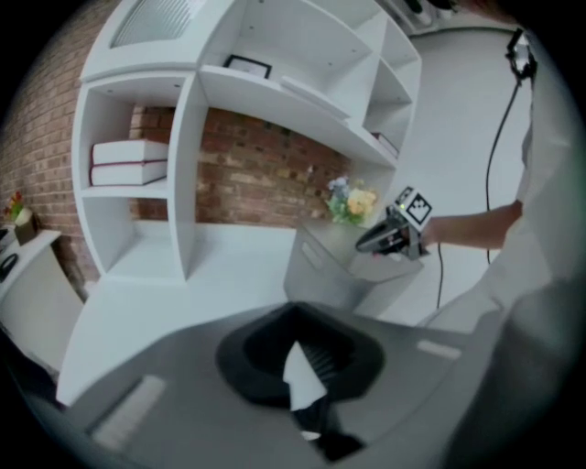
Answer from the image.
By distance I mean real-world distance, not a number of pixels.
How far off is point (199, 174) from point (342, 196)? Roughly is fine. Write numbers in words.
Sixty-one centimetres.
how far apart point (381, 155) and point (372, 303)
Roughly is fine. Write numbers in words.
Forty-eight centimetres.
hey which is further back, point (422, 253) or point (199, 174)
Point (199, 174).
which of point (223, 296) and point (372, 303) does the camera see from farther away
Point (223, 296).
